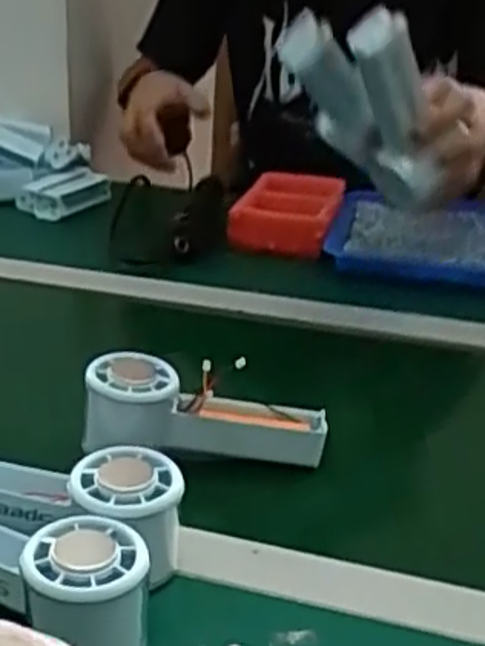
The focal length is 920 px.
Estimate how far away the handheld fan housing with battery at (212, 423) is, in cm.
58.7
